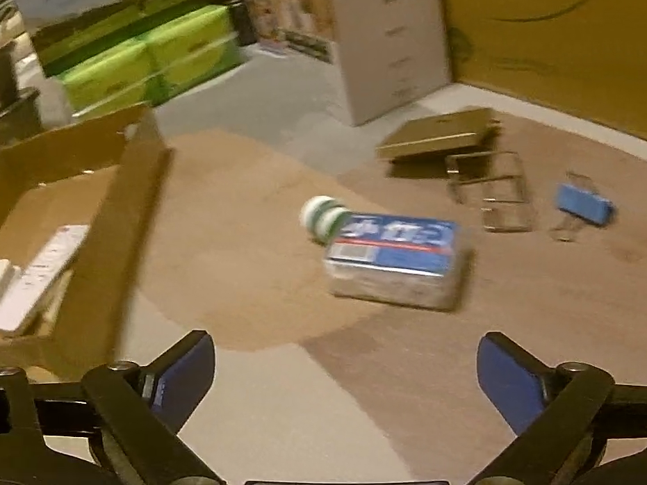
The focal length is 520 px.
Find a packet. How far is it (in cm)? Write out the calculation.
Location: (393, 260)
Opposite edges: (326, 250), (464, 267)
Apparent size = √((464 − 326)² + (267 − 250)²) = 139 px
Real size ≈ 9.0 cm
Distance from the camera = focal length × real size ÷ apparent size = 520 × 9.0 ÷ 139 = 33.7 cm
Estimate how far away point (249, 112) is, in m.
0.610
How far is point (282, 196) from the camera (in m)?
0.453
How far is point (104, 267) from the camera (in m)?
0.360
